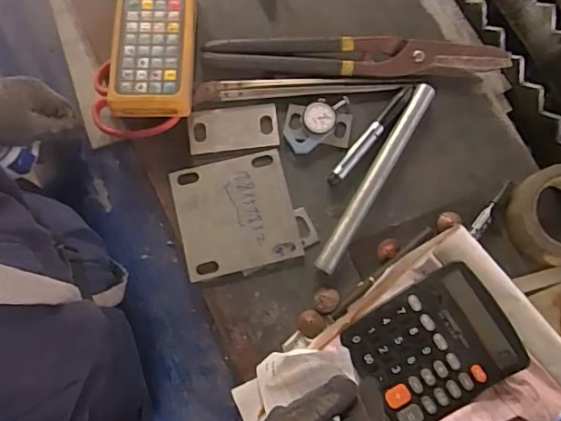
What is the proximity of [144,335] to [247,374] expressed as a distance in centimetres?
11.9

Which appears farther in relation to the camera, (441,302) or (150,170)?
(150,170)

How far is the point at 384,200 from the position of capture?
55.9 cm

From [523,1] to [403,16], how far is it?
0.156m

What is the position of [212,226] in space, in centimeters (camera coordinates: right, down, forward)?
(-7.3, 1.7, 54.8)

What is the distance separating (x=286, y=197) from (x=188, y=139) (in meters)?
0.130

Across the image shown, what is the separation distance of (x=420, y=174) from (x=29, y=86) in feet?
1.392

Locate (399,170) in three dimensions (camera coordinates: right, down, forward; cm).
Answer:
(13.4, -4.5, 56.8)

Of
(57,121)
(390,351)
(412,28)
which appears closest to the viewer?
(390,351)

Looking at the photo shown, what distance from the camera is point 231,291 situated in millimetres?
535

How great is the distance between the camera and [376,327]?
492 mm

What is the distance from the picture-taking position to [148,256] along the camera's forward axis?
56.1cm

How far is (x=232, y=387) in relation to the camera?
1.699ft

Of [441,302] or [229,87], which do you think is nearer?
[441,302]

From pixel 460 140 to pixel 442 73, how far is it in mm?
82

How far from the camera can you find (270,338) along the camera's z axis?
1.726 feet

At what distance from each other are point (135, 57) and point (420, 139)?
329 millimetres

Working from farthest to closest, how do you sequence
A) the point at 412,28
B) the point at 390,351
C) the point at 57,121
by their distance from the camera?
the point at 412,28 > the point at 57,121 > the point at 390,351

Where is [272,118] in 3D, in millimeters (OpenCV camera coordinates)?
(-9, -106, 583)

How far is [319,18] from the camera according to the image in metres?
0.600

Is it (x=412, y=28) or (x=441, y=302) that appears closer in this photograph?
(x=441, y=302)

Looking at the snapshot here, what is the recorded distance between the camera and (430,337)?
0.489m

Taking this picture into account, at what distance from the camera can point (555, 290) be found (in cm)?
54.3
